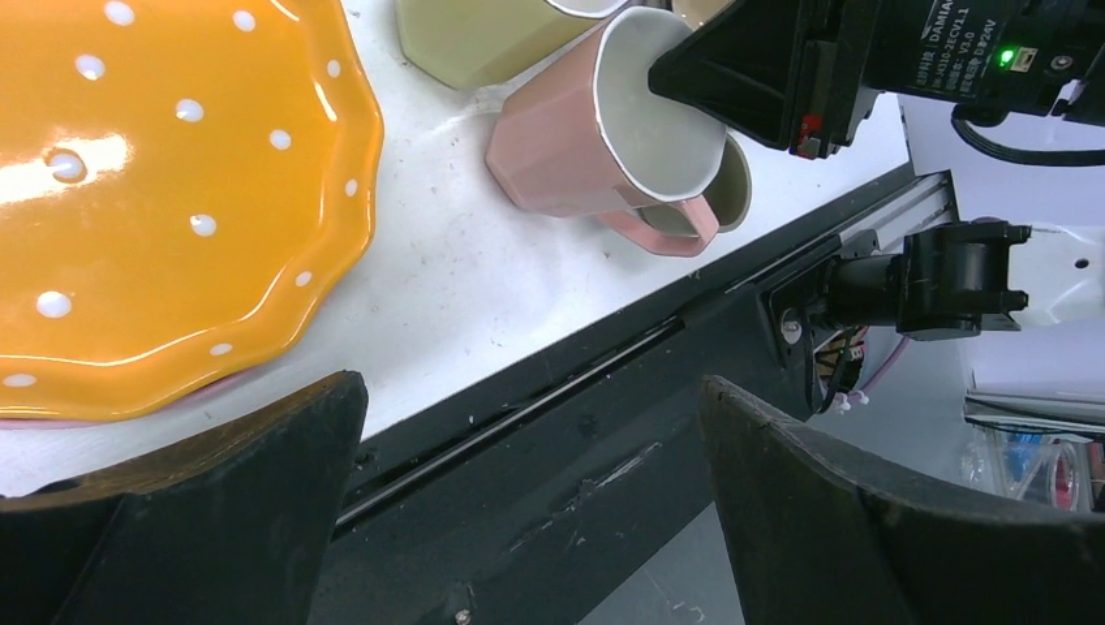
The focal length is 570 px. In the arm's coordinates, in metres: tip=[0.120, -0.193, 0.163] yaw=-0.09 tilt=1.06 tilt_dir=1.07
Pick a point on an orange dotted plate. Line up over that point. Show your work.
Orange dotted plate: at (193, 126)
Going straight down, the gripper lands at: (353, 363)
Offset right in the image ~ -0.073 m
Offset up in the image ~ 0.087 m
Image right, in the arm's axes = (cos(yaw), sin(yaw)) = (cos(-0.09), sin(-0.09)) = (0.996, -0.090)
Image up, in the arm's axes = (-sin(yaw), cos(yaw)) = (0.090, 0.996)
Move = offset right * image right + offset up * image up = -0.073 * (0.996, -0.090) + 0.087 * (0.090, 0.996) = (-0.065, 0.093) m
New position = tip + move = (0.120, -0.193) + (-0.065, 0.093) = (0.055, -0.100) m
Distance to move = sqrt((-0.065)**2 + 0.093**2) = 0.113 m
Lined up before moving (within 0.02 m)? 0.113 >= 0.02, so no
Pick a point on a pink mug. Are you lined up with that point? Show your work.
Pink mug: at (603, 150)
Going straight down, the gripper lands at: (353, 363)
Offset right in the image ~ 0.068 m
Offset up in the image ~ 0.090 m
Image right, in the arm's axes = (cos(yaw), sin(yaw)) = (cos(-0.09), sin(-0.09)) = (0.996, -0.090)
Image up, in the arm's axes = (-sin(yaw), cos(yaw)) = (0.090, 0.996)
Move = offset right * image right + offset up * image up = 0.068 * (0.996, -0.090) + 0.090 * (0.090, 0.996) = (0.076, 0.084) m
New position = tip + move = (0.120, -0.193) + (0.076, 0.084) = (0.196, -0.109) m
Distance to move = sqrt(0.076**2 + 0.084**2) = 0.113 m
Lined up (within 0.02 m)? 0.113 >= 0.02, so no
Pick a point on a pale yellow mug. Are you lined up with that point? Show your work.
Pale yellow mug: at (473, 42)
Going straight down, the gripper lands at: (353, 363)
Offset right in the image ~ 0.030 m
Offset up in the image ~ 0.144 m
Image right, in the arm's axes = (cos(yaw), sin(yaw)) = (cos(-0.09), sin(-0.09)) = (0.996, -0.090)
Image up, in the arm's axes = (-sin(yaw), cos(yaw)) = (0.090, 0.996)
Move = offset right * image right + offset up * image up = 0.030 * (0.996, -0.090) + 0.144 * (0.090, 0.996) = (0.043, 0.141) m
New position = tip + move = (0.120, -0.193) + (0.043, 0.141) = (0.163, -0.052) m
Distance to move = sqrt(0.043**2 + 0.141**2) = 0.147 m
Lined up (within 0.02 m)? 0.147 >= 0.02, so no
